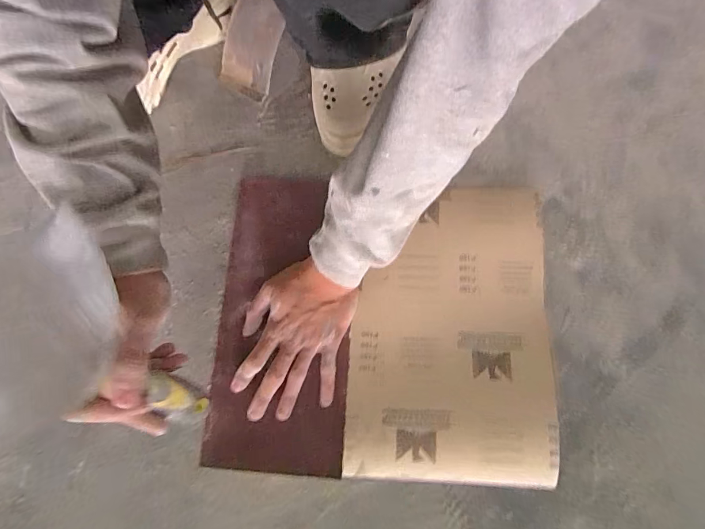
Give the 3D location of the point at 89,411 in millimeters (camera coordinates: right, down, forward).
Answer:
(-167, 93, 243)

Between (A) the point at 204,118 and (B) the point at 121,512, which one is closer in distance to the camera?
(B) the point at 121,512

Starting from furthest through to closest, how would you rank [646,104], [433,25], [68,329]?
[646,104], [68,329], [433,25]

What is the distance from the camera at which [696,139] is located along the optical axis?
1.500 ft

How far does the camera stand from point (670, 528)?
35.0 centimetres

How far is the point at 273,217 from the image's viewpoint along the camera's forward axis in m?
0.44

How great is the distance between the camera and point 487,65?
0.627 ft

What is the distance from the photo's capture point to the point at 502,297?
0.41 meters

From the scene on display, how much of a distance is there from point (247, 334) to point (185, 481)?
150 mm

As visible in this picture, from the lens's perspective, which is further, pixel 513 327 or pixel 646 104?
pixel 646 104

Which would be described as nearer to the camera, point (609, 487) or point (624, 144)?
point (609, 487)

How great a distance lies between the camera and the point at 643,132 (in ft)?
1.51

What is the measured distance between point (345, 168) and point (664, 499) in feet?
1.38

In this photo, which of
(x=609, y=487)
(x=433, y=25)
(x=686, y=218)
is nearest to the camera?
(x=433, y=25)

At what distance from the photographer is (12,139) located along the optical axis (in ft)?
0.87

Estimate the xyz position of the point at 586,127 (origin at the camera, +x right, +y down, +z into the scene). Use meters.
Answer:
(0.278, -0.163, 0.455)

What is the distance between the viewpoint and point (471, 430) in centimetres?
36.5

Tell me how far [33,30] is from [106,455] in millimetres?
363

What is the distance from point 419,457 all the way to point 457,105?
0.31 metres

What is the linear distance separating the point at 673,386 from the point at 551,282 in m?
0.15

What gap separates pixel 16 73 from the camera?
23.7 centimetres

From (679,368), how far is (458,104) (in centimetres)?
36.5

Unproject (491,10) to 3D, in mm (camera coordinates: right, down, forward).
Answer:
(60, -111, 167)
